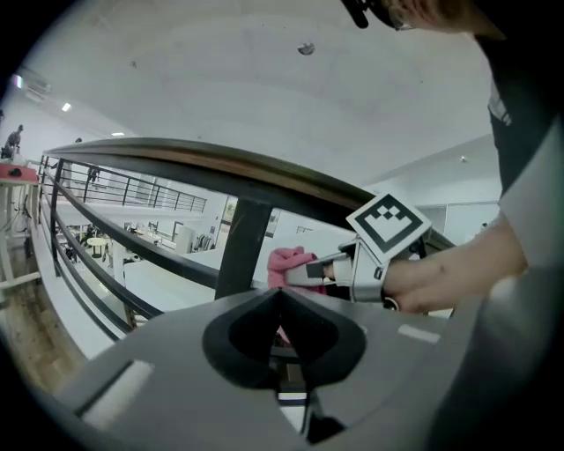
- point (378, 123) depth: 179.2 cm
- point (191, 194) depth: 564.3 cm
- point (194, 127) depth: 329.2 cm
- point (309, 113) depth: 242.8 cm
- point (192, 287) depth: 159.5 cm
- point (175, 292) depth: 155.9 cm
